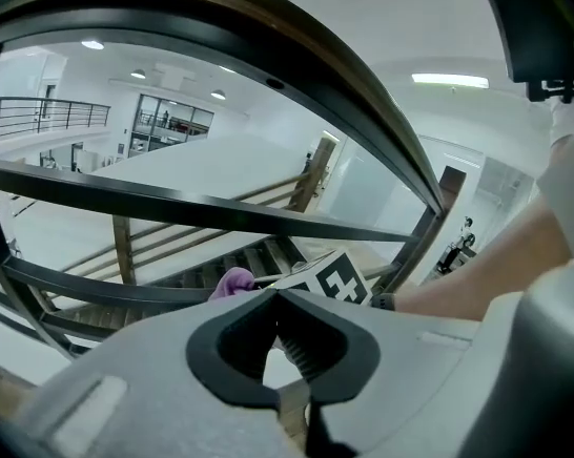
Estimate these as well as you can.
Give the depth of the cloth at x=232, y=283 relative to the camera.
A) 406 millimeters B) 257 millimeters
B
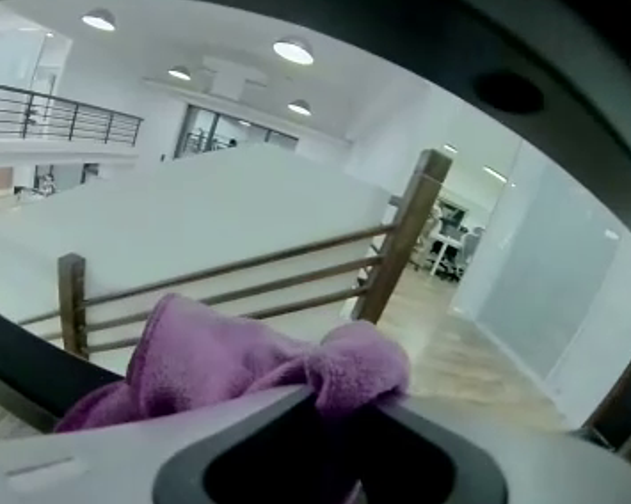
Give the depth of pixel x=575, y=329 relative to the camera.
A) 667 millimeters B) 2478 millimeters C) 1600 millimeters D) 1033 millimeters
C
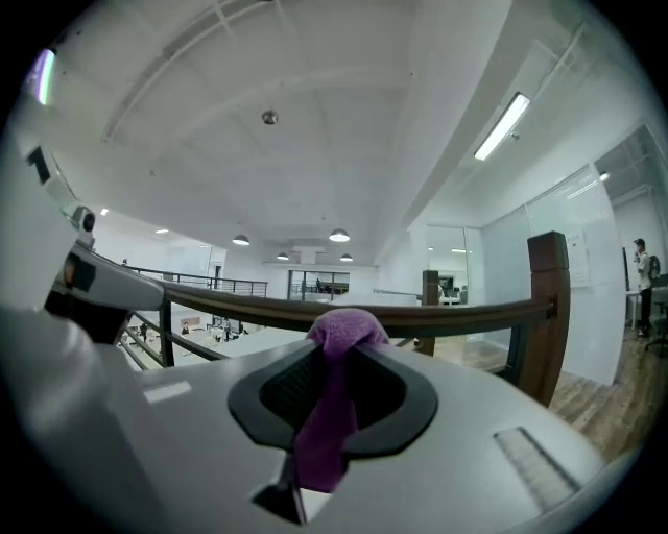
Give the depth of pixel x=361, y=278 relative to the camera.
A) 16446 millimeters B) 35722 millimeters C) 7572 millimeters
C
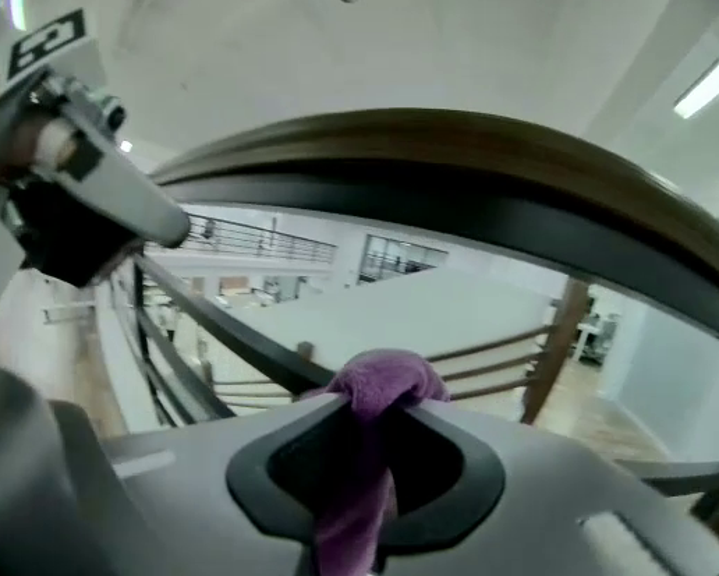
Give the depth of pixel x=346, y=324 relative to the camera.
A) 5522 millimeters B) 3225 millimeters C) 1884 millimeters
C
